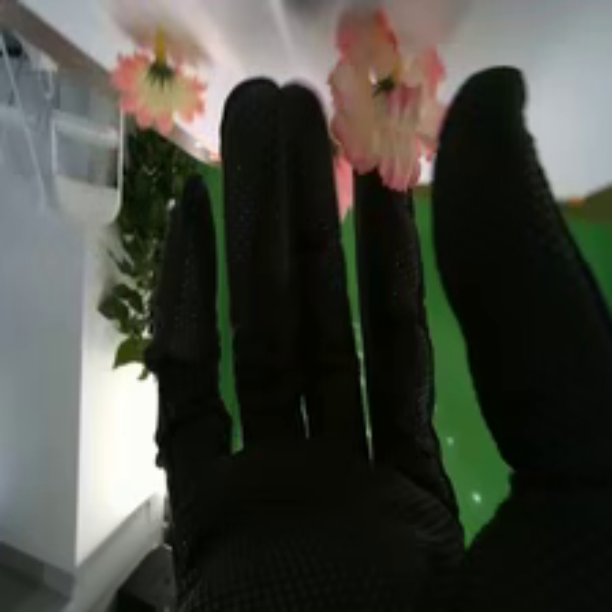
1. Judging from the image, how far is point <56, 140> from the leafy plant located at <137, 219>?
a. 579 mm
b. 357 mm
a
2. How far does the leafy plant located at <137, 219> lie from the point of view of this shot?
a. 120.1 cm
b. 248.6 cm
b
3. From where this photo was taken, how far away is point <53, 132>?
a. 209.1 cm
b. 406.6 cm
a
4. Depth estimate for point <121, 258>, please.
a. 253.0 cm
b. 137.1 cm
a
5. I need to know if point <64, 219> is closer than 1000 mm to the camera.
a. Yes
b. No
b
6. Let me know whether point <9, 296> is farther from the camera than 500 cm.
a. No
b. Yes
a
